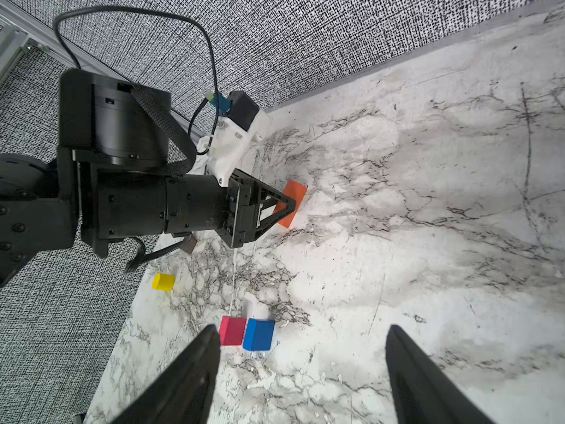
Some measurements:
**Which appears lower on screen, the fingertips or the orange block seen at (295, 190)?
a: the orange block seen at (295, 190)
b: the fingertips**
b

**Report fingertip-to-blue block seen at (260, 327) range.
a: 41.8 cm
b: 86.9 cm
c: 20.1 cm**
c

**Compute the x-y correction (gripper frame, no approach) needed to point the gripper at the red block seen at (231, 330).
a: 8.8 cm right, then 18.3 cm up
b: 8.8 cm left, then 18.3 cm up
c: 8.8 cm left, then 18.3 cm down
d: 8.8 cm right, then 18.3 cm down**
c

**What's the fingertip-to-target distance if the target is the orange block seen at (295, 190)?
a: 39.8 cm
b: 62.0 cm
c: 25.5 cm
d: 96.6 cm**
c

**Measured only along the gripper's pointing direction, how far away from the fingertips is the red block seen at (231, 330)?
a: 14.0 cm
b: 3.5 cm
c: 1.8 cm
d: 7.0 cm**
a

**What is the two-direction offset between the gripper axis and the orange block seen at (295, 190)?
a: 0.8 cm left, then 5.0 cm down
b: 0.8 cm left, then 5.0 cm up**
a

